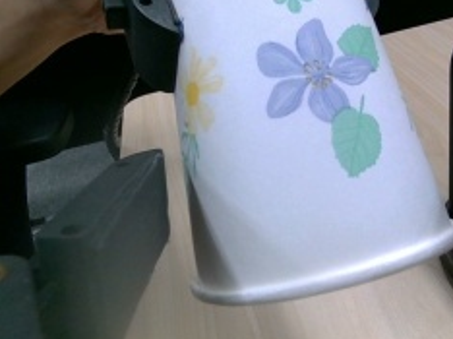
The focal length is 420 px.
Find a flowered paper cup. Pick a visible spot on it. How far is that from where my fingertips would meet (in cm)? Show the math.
Where the fingertips would meet: at (316, 171), depth ~ 11.2 cm
Flowered paper cup: at (306, 109), depth ~ 9.6 cm
Forward = object depth - fingertip depth = 9.6 - 11.2 = -1.6 cm
Right of the fingertips ~ -0.4 cm
Down from the fingertips ~ -1.5 cm
Distance = sqrt(forward**2 + right**2 + down**2) = sqrt((-1.6)**2 + (-0.4)**2 + (-1.5)**2) = 2.2 cm
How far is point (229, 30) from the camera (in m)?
0.101
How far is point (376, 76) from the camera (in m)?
0.103
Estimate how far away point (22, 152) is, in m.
0.336
